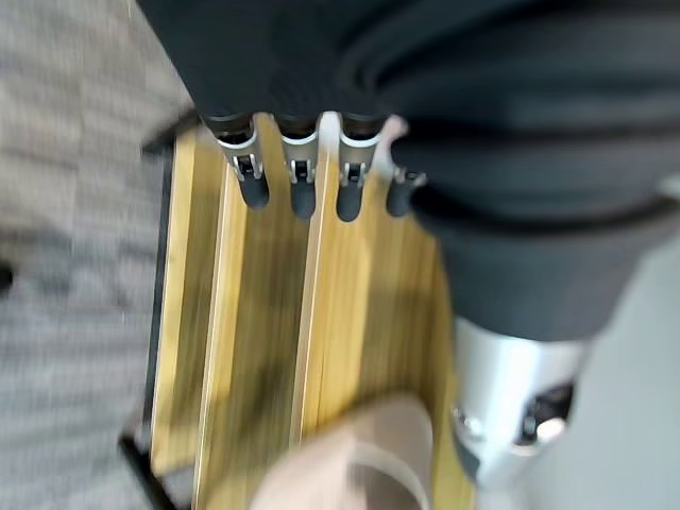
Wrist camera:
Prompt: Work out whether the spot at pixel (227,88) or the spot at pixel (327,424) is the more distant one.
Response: The spot at pixel (327,424)

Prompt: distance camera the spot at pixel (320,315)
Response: 28.9 cm

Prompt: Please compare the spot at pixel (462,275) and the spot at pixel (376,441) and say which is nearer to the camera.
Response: The spot at pixel (462,275)

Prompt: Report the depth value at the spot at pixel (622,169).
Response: 4.1 cm

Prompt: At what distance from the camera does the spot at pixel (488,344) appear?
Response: 6.0 cm

